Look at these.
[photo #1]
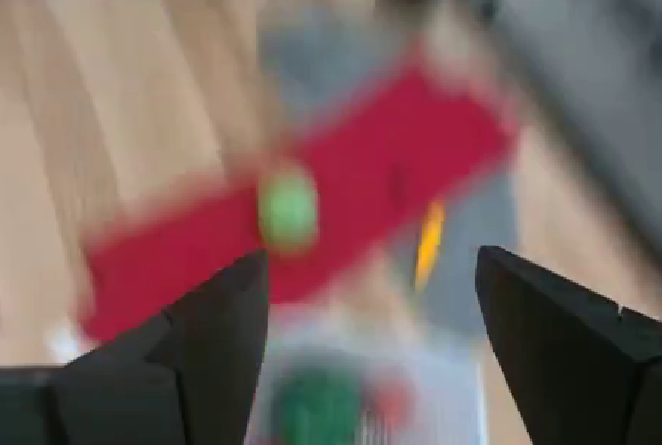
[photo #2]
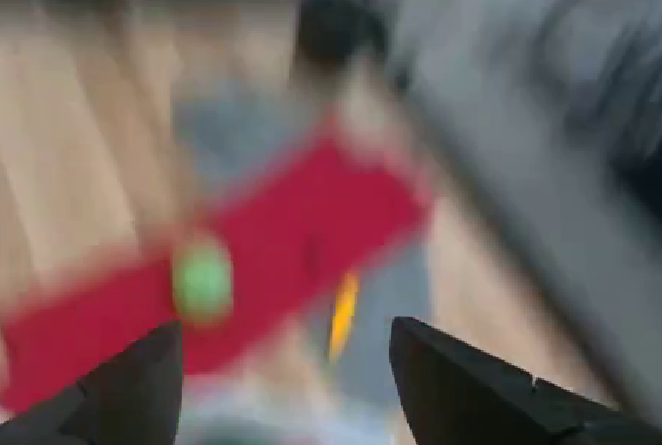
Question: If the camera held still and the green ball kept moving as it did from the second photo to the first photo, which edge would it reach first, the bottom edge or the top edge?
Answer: the top edge

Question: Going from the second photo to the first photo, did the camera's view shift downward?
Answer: yes

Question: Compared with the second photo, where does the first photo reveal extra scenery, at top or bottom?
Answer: bottom

